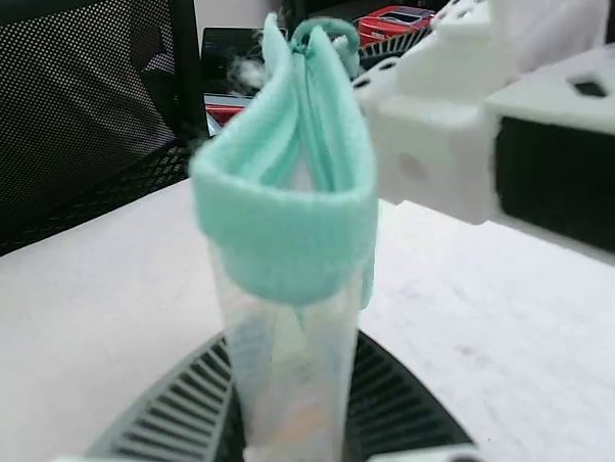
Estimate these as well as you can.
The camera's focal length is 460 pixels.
distance from the surface at <379, 321> to the surface at <562, 286> (meters)?
0.134

What's the camera's distance to the surface at <562, 286> (meters)?
0.329

Please identify which of the surface at <504, 136> and the surface at <76, 441> is nearest the camera.
surface at <504, 136>

At what distance from the camera does the surface at <185, 433> appear (meters)?
0.085

I want to know how far the surface at <531, 63> is from the surface at <50, 184>. In meters, please.
0.591

If you stretched a string from the surface at <504, 136> straight to the surface at <185, 433>, how long would it be (meters)?
0.087

The surface at <50, 184> or the surface at <531, 63>, which one's closer?
surface at <531, 63>

How far into the scene is the surface at <379, 321>, counting from the camera (meters)?
0.316

